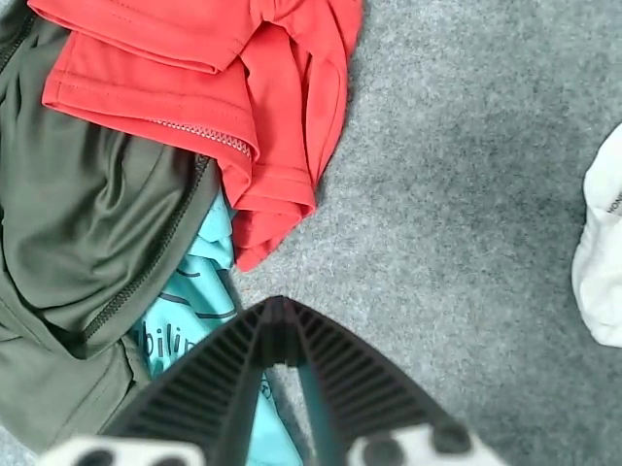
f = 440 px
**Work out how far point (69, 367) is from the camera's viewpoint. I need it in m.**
About 0.249 metres from the camera.

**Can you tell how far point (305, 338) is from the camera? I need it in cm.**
It's roughly 11.0 centimetres from the lens.

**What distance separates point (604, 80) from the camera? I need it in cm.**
It's 23.6 centimetres away.

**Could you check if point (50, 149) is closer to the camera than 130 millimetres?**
no

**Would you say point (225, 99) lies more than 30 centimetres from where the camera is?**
no

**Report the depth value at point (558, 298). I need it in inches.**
That's 9.6 inches.

